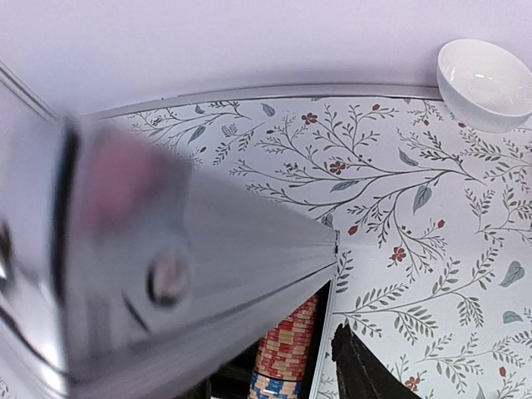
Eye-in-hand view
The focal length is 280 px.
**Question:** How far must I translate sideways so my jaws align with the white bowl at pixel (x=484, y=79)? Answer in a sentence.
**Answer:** Laterally, the white bowl at pixel (x=484, y=79) lies away from the gripper tips by 24.9 cm to the right.

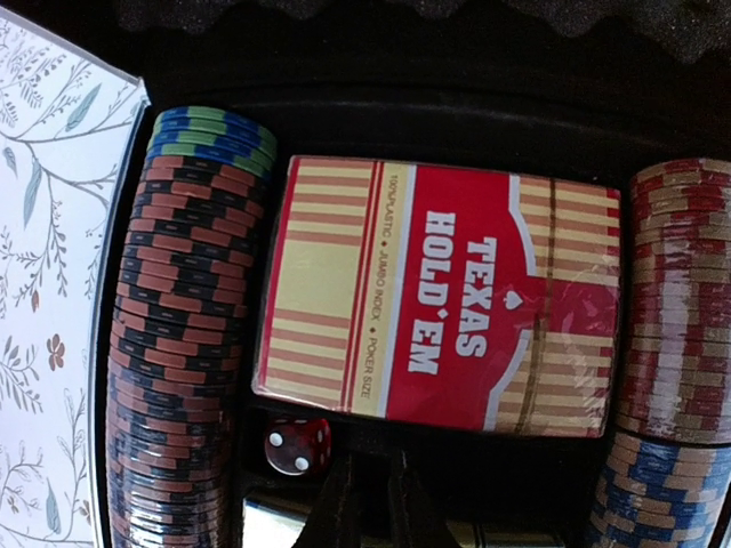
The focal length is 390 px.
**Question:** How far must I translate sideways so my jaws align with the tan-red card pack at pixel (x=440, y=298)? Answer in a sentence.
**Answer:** Laterally, the tan-red card pack at pixel (x=440, y=298) lies away from the gripper tips by 1.6 cm to the right.

